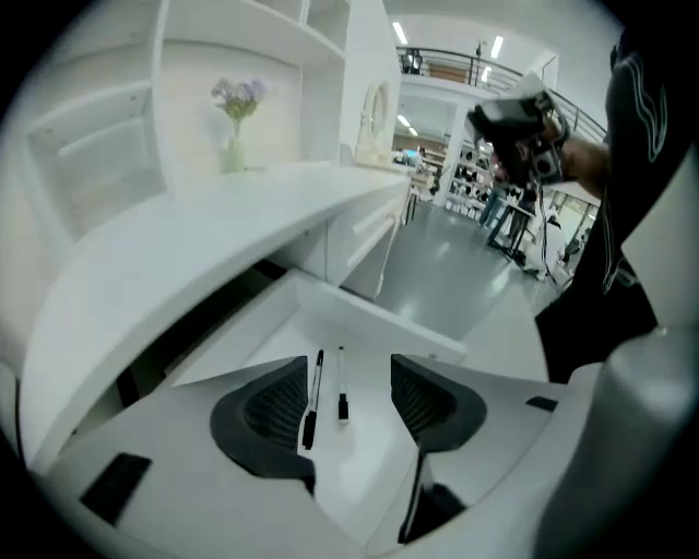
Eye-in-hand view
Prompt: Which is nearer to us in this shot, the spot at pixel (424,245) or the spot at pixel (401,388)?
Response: spot at pixel (401,388)

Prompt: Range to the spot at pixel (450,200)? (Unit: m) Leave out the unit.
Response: 3.7

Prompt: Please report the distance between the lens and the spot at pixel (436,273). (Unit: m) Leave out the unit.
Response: 1.6

